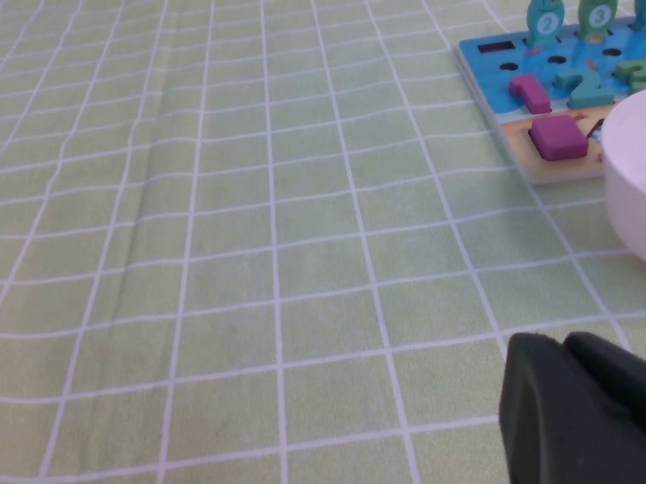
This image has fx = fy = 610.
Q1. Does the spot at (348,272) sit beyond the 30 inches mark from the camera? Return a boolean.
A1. false

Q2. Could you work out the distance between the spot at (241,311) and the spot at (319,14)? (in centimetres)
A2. 35.5 centimetres

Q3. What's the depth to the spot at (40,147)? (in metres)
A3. 0.440 metres

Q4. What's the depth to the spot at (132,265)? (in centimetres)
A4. 33.3 centimetres

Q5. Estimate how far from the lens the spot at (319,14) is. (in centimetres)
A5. 55.6 centimetres

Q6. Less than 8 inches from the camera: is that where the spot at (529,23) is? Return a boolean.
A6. false

